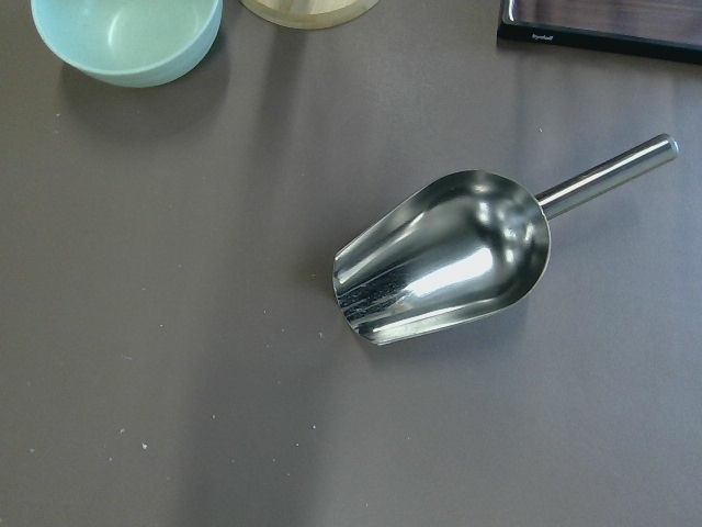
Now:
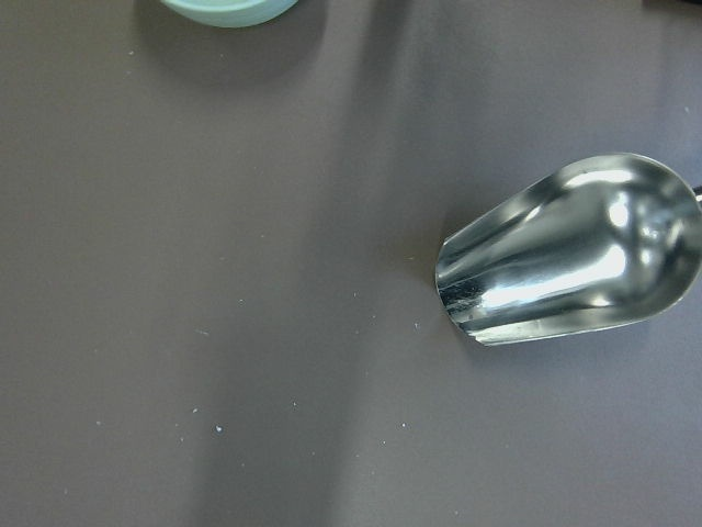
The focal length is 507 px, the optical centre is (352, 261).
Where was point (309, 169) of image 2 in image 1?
[220, 204]
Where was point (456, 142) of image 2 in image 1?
[347, 171]
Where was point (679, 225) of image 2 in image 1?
[530, 227]
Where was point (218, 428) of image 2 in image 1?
[144, 445]
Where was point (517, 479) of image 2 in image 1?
[420, 467]
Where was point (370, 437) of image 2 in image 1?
[285, 441]
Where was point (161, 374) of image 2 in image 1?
[89, 399]
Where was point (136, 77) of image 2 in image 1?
[63, 134]
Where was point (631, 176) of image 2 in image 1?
[489, 188]
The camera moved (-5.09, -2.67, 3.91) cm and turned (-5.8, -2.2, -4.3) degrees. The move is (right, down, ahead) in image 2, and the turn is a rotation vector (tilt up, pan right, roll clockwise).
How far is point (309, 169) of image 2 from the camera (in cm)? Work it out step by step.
In image 1: (220, 204)
Lens distortion: small
Corrected for the turn = (220, 204) rotated by (5.8, 2.2, 4.3) degrees = (245, 143)
Shift in x = 245 - 309 = -64 px
Pixels from centre = 245 - 352 = -107 px
Depth = (focal length × move right - pixels from centre × move ahead) / shift = (507 × (-5.09) - (-107) × 3.91) / (-64) = (-2580.63 - (-418.37)) / (-64) = -2162.26 / (-64) = 33.8 cm
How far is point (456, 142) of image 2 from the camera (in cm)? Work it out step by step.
In image 1: (347, 171)
Lens distortion: small
Corrected for the turn = (347, 171) rotated by (5.8, 2.2, 4.3) degrees = (375, 117)
Shift in x = 375 - 456 = -81 px
Pixels from centre = 375 - 352 = 23 px
Depth = (focal length × move right - pixels from centre × move ahead) / shift = (507 × (-5.09) - 23 × 3.91) / (-81) = (-2580.63 - 89.93) / (-81) = -2670.56 / (-81) = 33.0 cm
